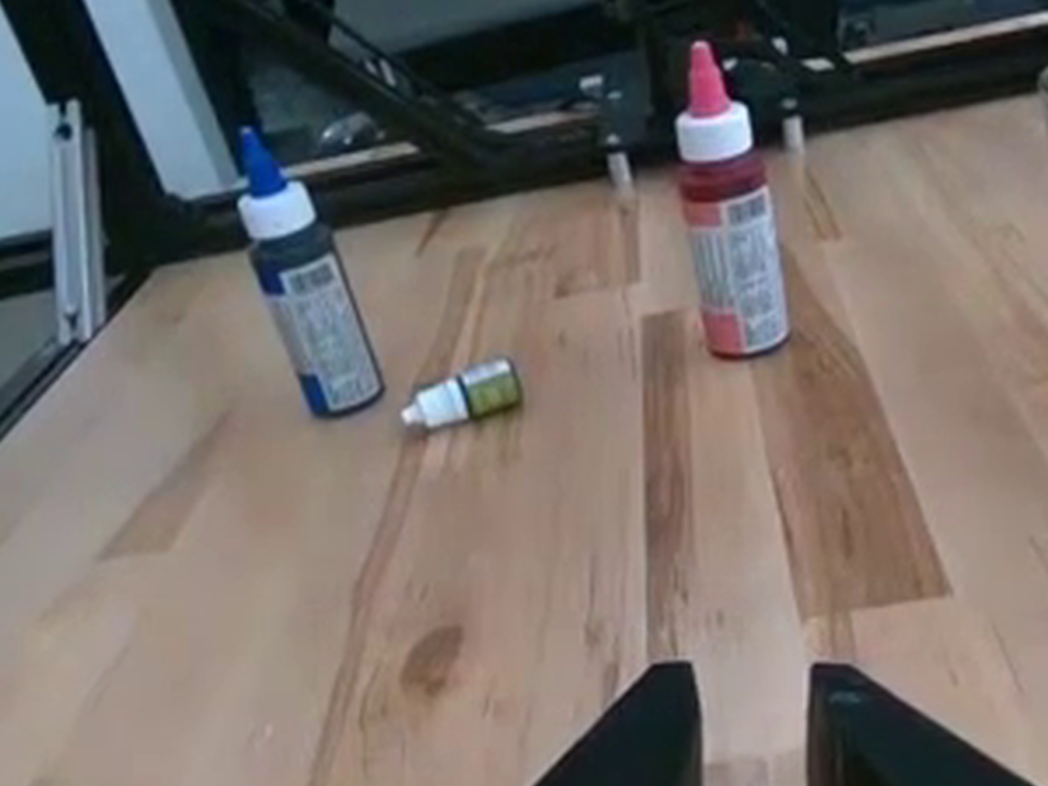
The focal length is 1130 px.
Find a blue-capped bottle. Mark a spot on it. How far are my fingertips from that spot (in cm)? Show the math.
Where the fingertips would meet: pixel (752, 706), depth ~ 10.9 cm
Blue-capped bottle: pixel (298, 260), depth ~ 45.8 cm
Forward = object depth - fingertip depth = 45.8 - 10.9 = 34.9 cm
Right of the fingertips ~ -15.0 cm
Down from the fingertips ~ -12.2 cm
Distance = sqrt(forward**2 + right**2 + down**2) = sqrt(34.9**2 + (-15.0)**2 + (-12.2)**2) = 39.9 cm
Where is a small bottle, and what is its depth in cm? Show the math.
Position in the image: (724, 172)
Edges: (700, 43), (752, 353)
Size in the image = sqrt((752 - 700)**2 + (353 - 43)**2) = 314 px
Physical size ~ 11.9 cm
Distance = focal length * physical size / size in the image = 1130 * 11.9 / 314 = 42.8 cm
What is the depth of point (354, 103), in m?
0.704
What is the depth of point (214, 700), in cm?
34.5
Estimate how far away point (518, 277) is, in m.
0.594
